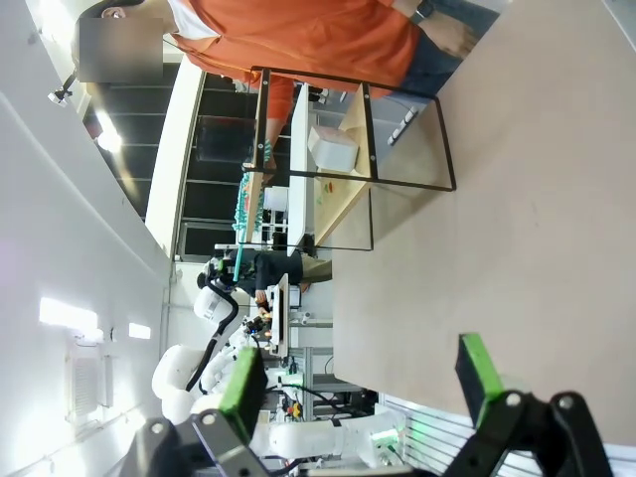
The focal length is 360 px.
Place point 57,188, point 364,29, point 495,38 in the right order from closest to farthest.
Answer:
point 495,38 < point 364,29 < point 57,188

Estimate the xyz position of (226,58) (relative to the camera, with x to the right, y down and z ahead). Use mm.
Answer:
(-188, -421, 707)

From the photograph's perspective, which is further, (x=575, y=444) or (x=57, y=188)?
(x=57, y=188)

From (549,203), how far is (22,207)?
2574mm

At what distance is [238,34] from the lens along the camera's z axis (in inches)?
24.81

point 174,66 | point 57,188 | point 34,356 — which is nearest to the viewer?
point 34,356

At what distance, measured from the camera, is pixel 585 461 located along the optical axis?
0.201 feet

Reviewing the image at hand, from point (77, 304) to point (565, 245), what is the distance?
132.34 inches

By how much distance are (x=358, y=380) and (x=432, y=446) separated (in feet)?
0.957

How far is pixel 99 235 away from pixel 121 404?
2105mm

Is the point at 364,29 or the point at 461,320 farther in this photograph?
the point at 364,29

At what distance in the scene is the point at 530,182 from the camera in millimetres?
396

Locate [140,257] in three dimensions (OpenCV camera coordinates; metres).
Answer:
(-2.267, 0.111, 4.448)

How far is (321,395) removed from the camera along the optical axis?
2429mm

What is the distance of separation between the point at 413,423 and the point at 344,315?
0.414 metres

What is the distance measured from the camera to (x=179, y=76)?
5.056 meters

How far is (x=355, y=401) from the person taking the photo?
8.085ft

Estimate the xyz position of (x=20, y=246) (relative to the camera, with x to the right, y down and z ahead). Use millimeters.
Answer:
(-1882, -17, 1803)

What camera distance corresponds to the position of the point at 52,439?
6.656 ft

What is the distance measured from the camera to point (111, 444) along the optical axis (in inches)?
128.10

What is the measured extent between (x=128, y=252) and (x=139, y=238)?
1.369 feet

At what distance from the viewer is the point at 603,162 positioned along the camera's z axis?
27.8cm

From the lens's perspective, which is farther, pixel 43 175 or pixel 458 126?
pixel 43 175
